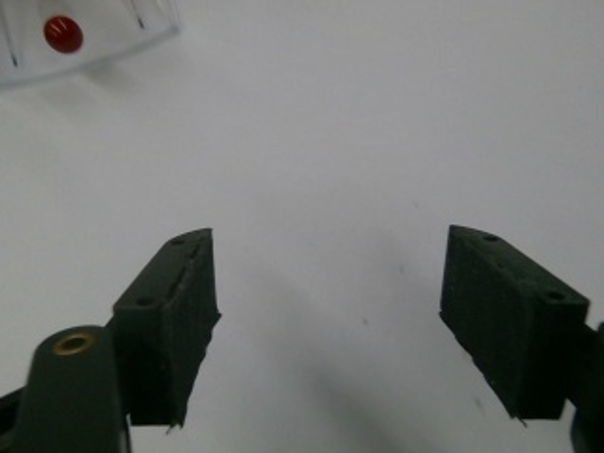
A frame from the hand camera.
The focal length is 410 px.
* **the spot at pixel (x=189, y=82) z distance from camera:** 227 millimeters
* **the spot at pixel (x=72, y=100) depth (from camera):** 223 millimeters
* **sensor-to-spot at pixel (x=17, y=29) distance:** 252 millimeters
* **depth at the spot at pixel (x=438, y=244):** 173 millimeters
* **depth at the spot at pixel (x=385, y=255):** 171 millimeters
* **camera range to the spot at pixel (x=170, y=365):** 68 millimeters
